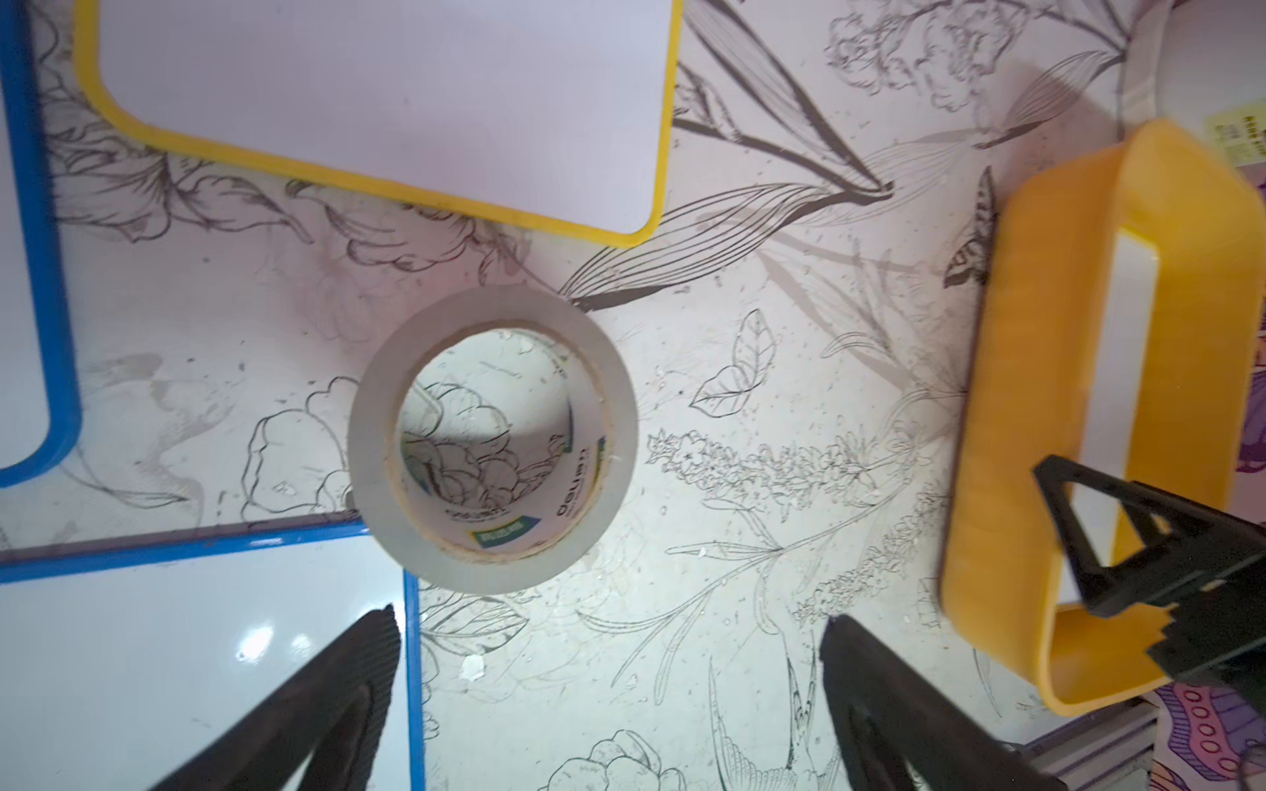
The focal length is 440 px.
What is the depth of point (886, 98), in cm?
27.7
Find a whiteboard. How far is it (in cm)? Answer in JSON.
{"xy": [498, 103], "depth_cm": 19.2}
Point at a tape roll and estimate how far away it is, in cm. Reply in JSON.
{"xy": [498, 548], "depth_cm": 16.7}
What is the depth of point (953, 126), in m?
0.303
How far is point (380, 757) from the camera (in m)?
0.194
